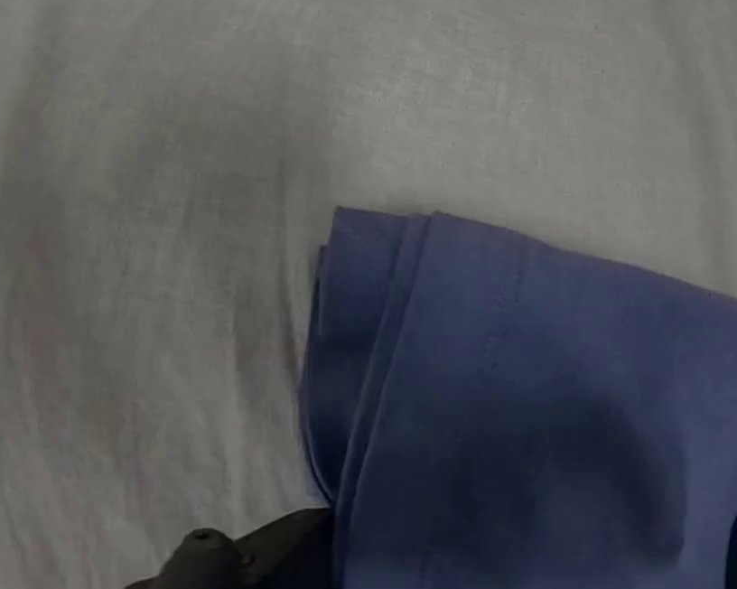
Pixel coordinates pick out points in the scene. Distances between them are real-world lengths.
- Distance (pixel (x=259, y=133), pixel (x=727, y=172)): 0.176 meters
- pixel (x=259, y=133) camera depth: 0.122 meters
- camera depth of pixel (x=275, y=470): 0.105 meters
- closer to viewer pixel (x=398, y=40) vs pixel (x=202, y=386): pixel (x=202, y=386)
